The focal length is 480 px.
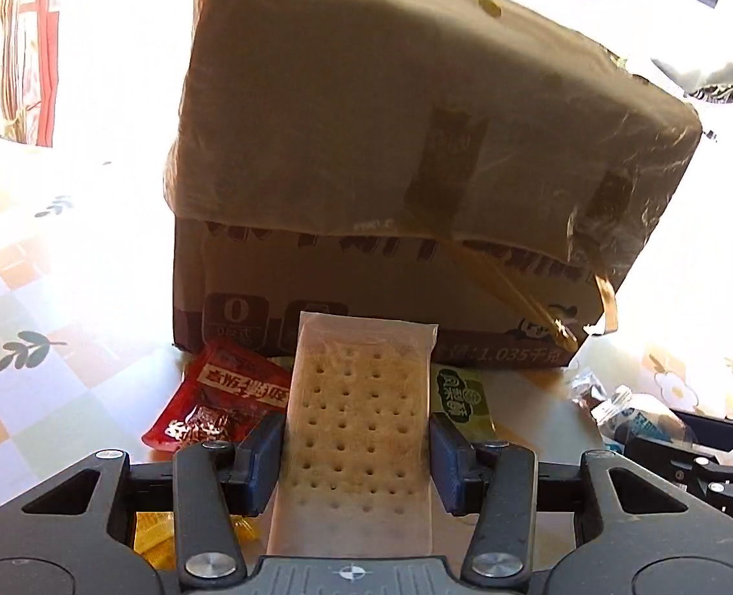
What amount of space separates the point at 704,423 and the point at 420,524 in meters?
0.227

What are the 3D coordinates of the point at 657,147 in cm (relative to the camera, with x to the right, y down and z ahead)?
(16.8, -8.7, 23.4)

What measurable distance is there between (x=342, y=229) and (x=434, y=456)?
0.449 feet

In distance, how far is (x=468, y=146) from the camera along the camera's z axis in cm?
21.7

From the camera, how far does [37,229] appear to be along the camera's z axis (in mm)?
326

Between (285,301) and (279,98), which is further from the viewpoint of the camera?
(285,301)

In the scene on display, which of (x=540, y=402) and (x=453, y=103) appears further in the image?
(x=540, y=402)

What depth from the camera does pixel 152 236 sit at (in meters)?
0.356

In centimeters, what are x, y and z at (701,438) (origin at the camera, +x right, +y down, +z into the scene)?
(20.5, 8.4, 23.5)

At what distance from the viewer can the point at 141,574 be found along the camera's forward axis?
0.175ft

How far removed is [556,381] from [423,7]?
28.3 cm

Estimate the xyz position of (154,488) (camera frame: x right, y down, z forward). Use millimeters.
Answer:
(-44, 39, 88)

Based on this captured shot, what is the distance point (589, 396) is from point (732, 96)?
2.592 ft

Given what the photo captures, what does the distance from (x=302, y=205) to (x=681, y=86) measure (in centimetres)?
89.6

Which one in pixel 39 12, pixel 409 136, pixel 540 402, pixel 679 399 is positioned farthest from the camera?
pixel 39 12

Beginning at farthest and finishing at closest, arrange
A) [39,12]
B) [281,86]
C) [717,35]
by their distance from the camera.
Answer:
[717,35], [39,12], [281,86]

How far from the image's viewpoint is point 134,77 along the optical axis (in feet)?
3.420

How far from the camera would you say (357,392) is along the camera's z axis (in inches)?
5.28

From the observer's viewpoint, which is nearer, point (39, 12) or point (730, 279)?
point (730, 279)

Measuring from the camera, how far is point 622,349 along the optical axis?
408 mm

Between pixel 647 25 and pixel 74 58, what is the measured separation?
1417 millimetres

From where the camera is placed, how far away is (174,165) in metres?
0.205

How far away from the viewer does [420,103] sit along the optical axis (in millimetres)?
198
